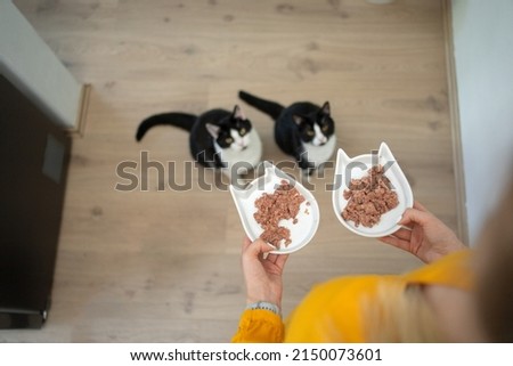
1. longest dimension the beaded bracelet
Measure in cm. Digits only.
5.7
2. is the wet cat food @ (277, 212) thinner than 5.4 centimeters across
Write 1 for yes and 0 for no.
0
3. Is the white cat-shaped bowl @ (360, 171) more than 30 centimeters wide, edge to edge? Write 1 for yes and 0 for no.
0
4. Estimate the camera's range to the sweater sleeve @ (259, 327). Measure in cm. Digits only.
87.5
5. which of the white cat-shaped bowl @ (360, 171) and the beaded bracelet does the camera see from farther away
white cat-shaped bowl
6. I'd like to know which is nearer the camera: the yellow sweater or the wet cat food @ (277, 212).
yellow sweater
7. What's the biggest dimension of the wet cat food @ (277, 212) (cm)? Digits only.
12.5
